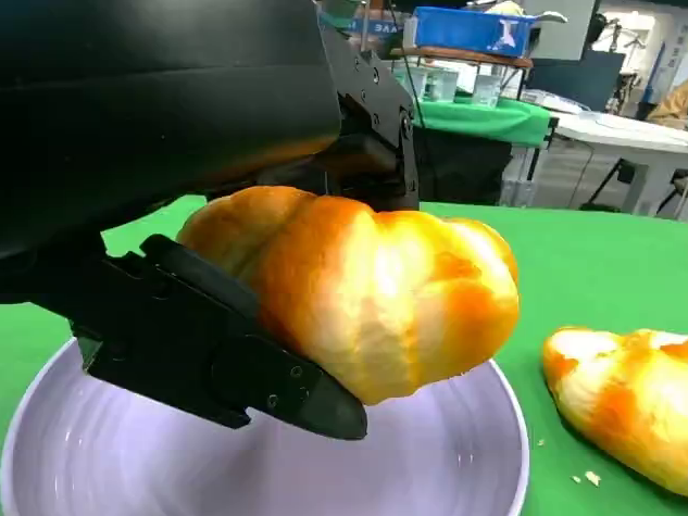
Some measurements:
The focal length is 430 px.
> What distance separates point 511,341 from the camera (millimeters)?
about 261 mm
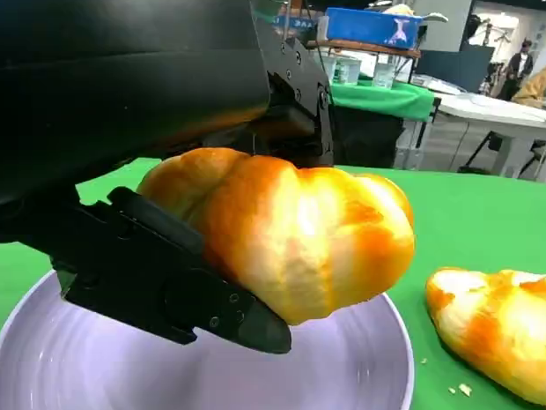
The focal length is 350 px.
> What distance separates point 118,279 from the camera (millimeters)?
about 81 mm
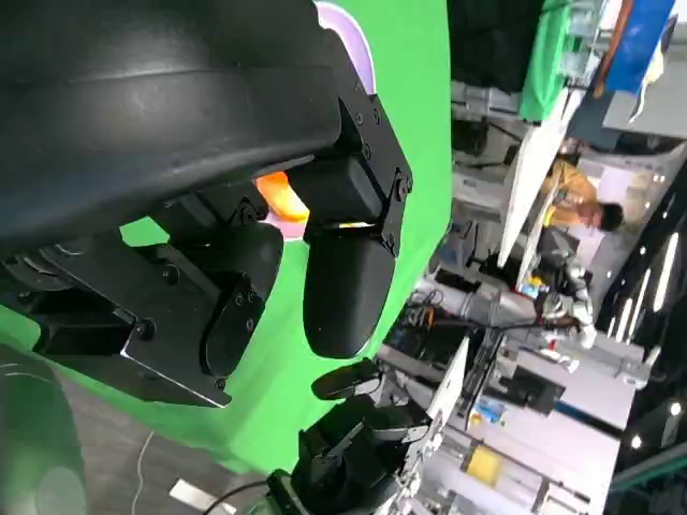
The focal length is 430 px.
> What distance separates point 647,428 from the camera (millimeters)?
about 3392 mm
